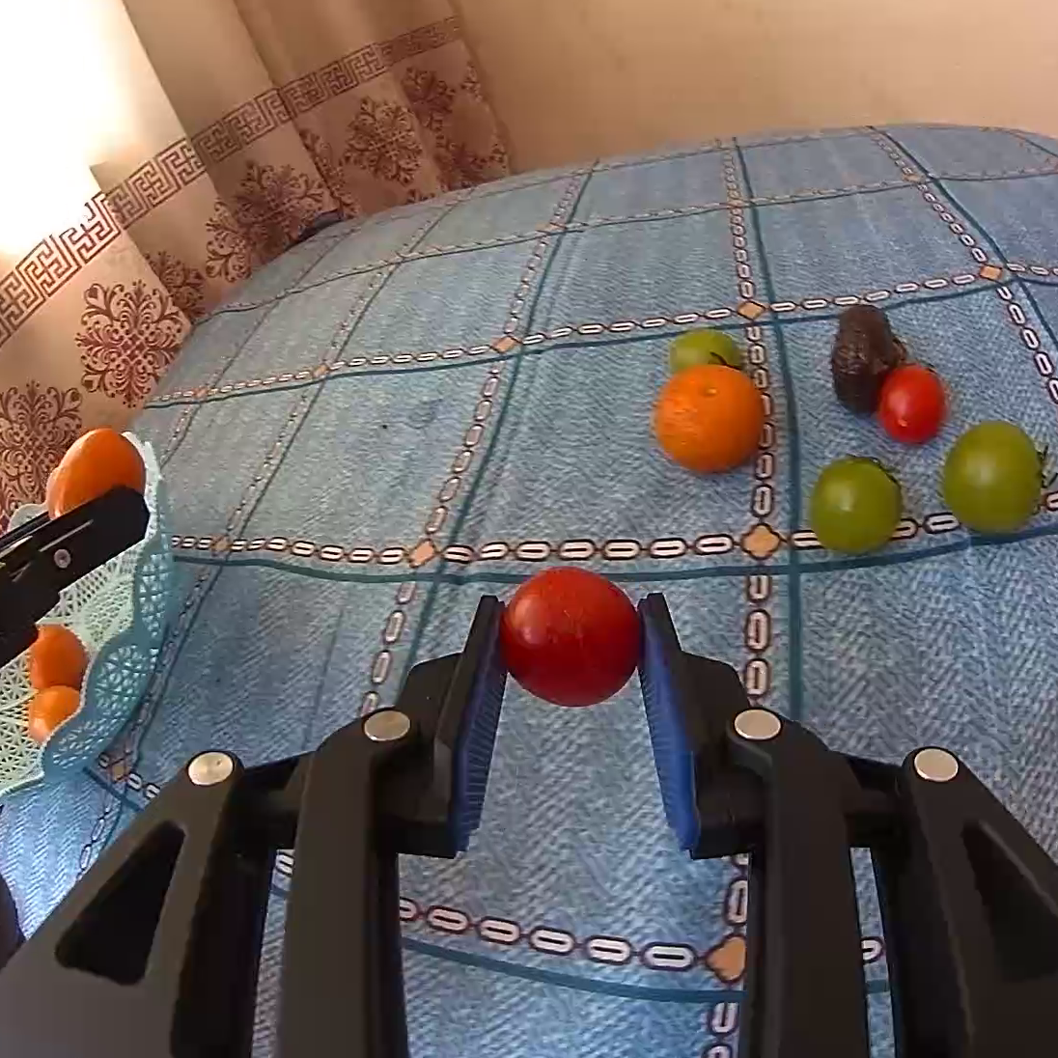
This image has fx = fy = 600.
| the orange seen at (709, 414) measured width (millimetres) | 37 |
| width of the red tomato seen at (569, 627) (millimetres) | 28 |
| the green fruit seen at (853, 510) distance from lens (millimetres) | 162 |
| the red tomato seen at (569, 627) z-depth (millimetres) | 109 |
